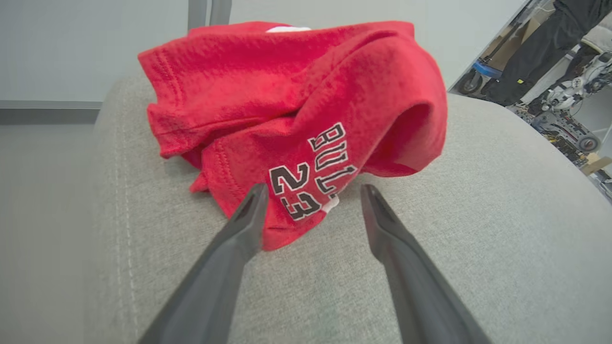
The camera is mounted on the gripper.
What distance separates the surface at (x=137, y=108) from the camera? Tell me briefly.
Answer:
The z-distance from the camera to the surface at (x=137, y=108) is 8.0 inches.
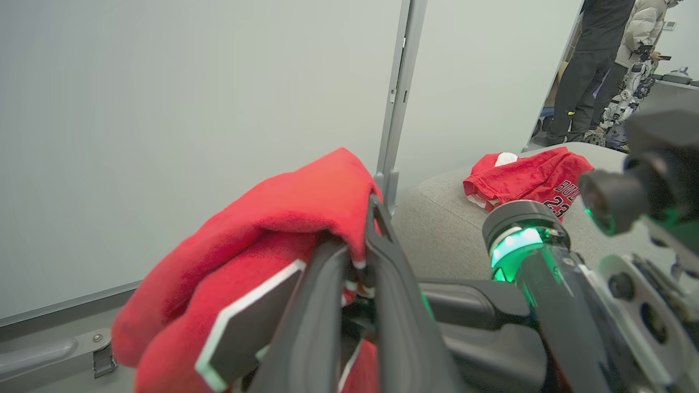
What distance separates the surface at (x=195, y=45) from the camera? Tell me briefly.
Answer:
The z-distance from the camera to the surface at (x=195, y=45) is 18.1 inches.
